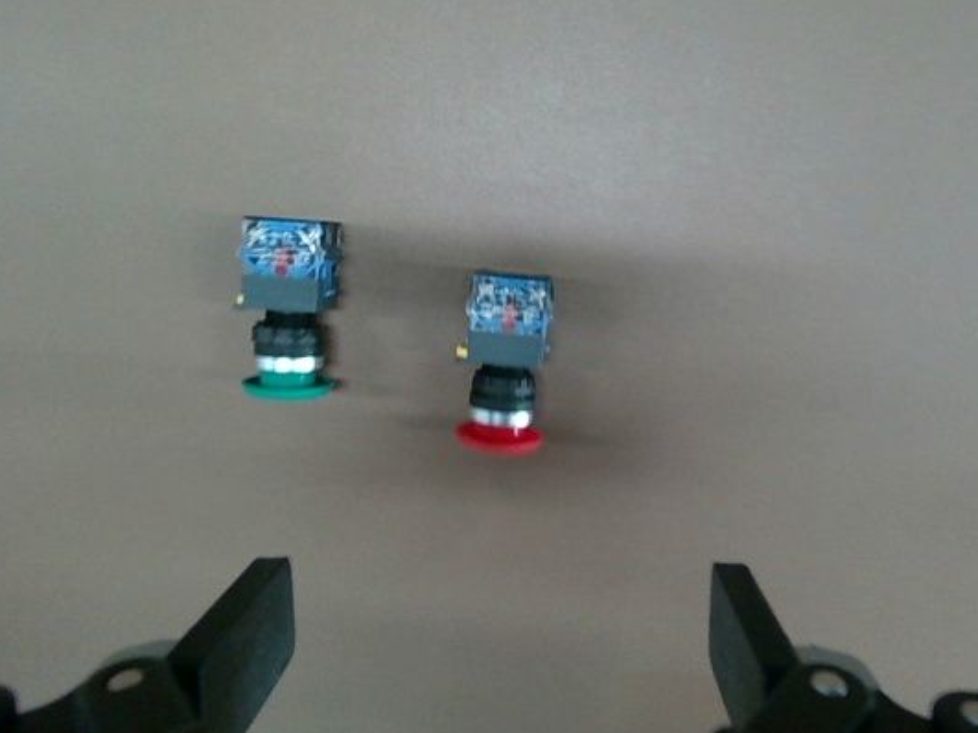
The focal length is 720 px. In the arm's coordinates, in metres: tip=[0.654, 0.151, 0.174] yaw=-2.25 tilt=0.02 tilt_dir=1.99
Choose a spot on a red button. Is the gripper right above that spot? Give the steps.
Red button: pixel (505, 367)
Going straight down, the gripper lands at: (531, 410)
Offset right in the image ≈ -0.011 m
Offset up in the image ≈ 0.019 m
Image right, in the arm's axes = (cos(yaw), sin(yaw)) = (cos(-2.25), sin(-2.25)) = (-0.628, -0.778)
Image up, in the arm's axes = (-sin(yaw), cos(yaw)) = (0.778, -0.628)
Move = offset right * image right + offset up * image up = -0.011 * (-0.628, -0.778) + 0.019 * (0.778, -0.628) = (0.022, -0.003) m
New position = tip + move = (0.654, 0.151) + (0.022, -0.003) = (0.676, 0.148) m
Length of the move = sqrt(0.022^2 + (-0.003)^2) = 0.022 m
Lined up (within 0.02 m)? 0.022 >= 0.02, so no
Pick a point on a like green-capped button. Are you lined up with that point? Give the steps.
Like green-capped button: pixel (288, 319)
Going straight down, the gripper lands at: (531, 410)
Offset right in the image ≈ -0.104 m
Offset up in the image ≈ 0.042 m
Image right, in the arm's axes = (cos(yaw), sin(yaw)) = (cos(-2.25), sin(-2.25)) = (-0.628, -0.778)
Image up, in the arm's axes = (-sin(yaw), cos(yaw)) = (0.778, -0.628)
Move = offset right * image right + offset up * image up = -0.104 * (-0.628, -0.778) + 0.042 * (0.778, -0.628) = (0.098, 0.055) m
New position = tip + move = (0.654, 0.151) + (0.098, 0.055) = (0.752, 0.206) m
Length of the move = sqrt(0.098^2 + 0.055^2) = 0.112 m
Lined up (within 0.02 m)? 0.112 >= 0.02, so no
